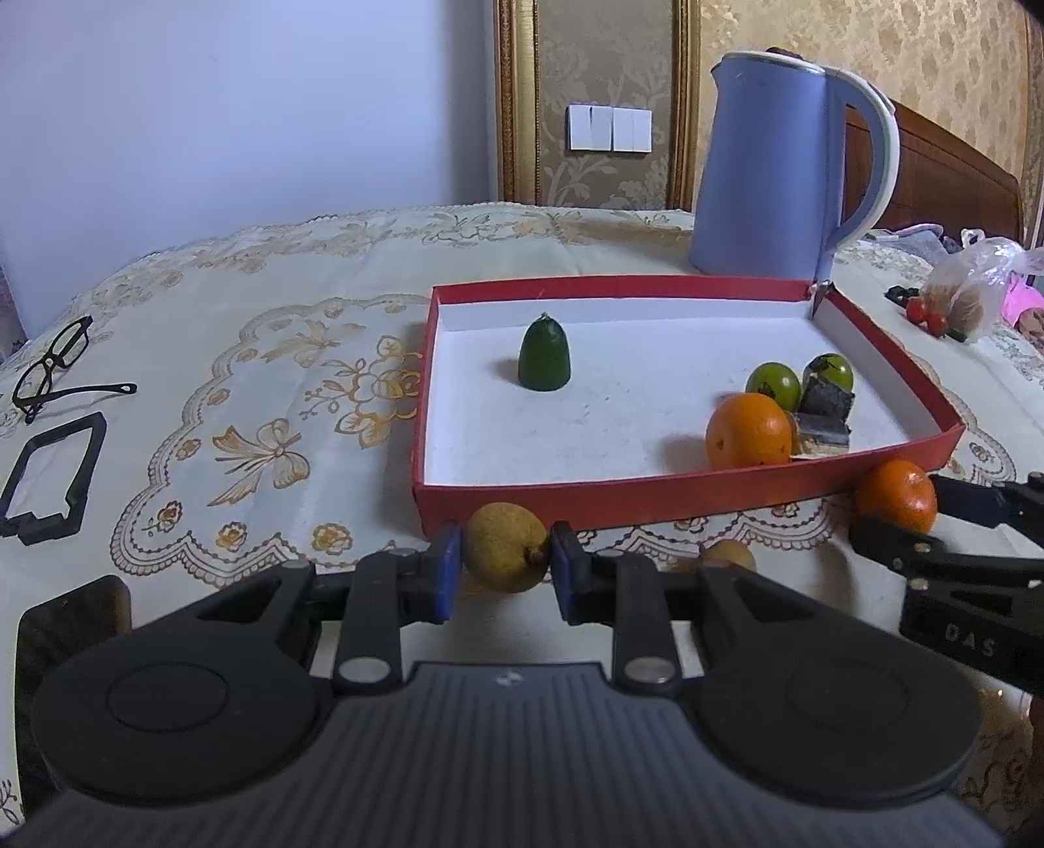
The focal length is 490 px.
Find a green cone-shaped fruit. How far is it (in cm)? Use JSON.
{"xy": [545, 356], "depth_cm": 26.7}
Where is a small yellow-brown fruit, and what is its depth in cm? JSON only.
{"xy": [506, 548], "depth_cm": 13.1}
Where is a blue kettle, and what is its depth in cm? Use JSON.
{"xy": [783, 164], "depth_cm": 32.9}
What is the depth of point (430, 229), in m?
0.536
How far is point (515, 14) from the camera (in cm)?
62.3
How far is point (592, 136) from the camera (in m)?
0.793
